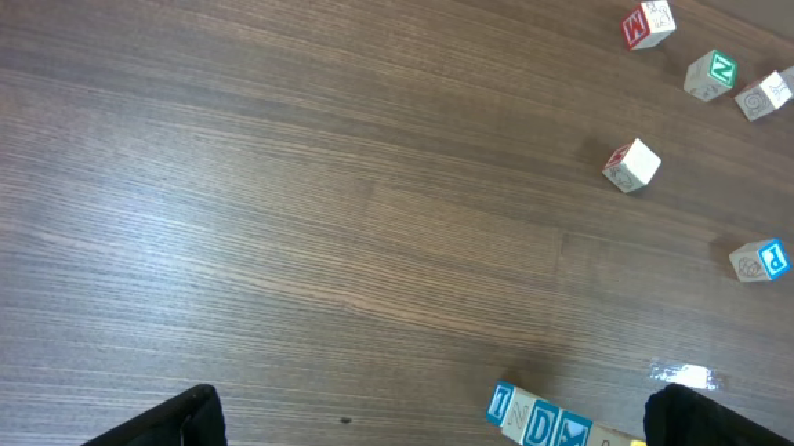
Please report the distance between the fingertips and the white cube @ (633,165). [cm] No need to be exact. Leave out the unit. 34
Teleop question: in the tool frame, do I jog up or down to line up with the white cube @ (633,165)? down
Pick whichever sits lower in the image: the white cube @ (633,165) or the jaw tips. the jaw tips
